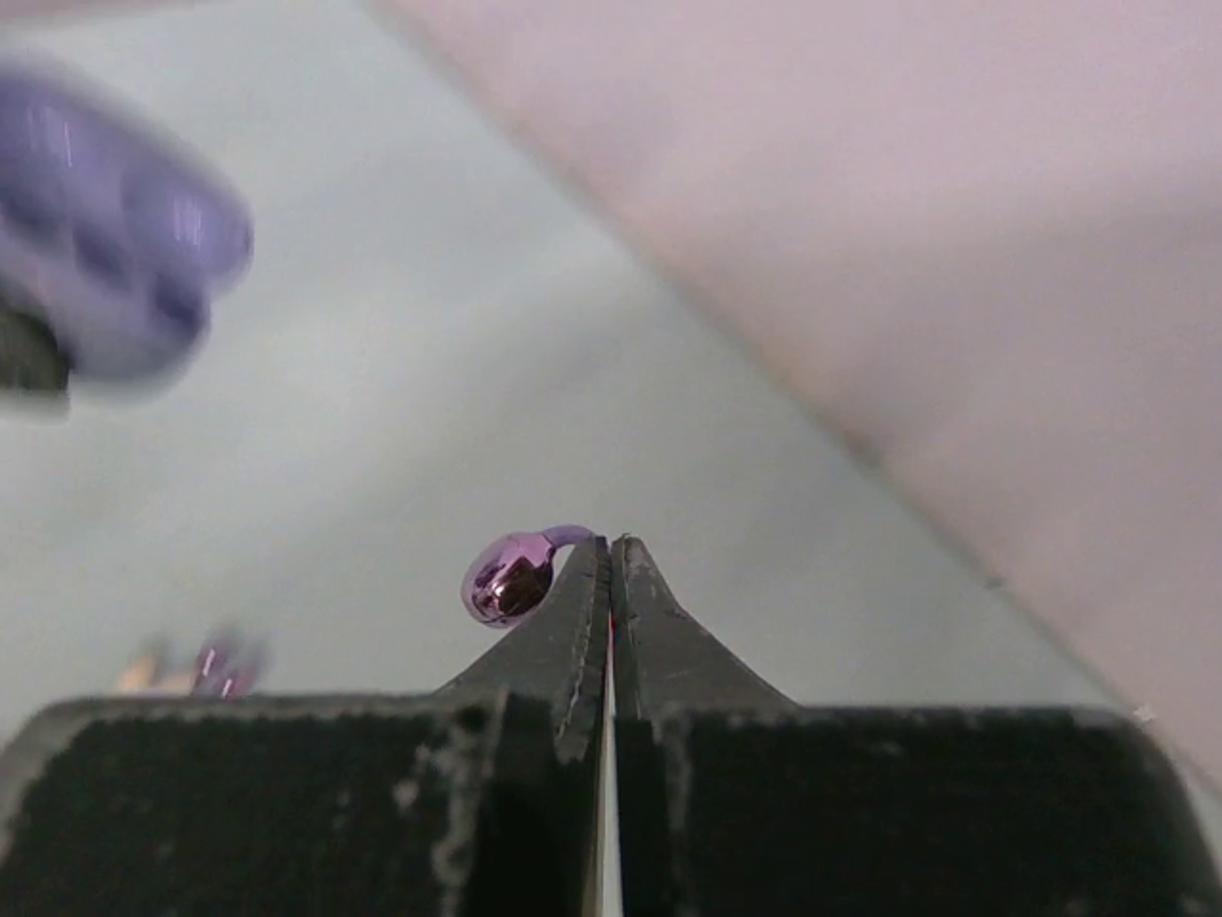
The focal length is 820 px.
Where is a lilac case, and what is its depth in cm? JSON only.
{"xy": [37, 182], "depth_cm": 16.8}
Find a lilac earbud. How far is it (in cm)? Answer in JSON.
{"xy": [508, 577], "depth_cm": 14.4}
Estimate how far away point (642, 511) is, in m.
0.511
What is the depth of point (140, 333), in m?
0.174
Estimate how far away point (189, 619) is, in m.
0.381
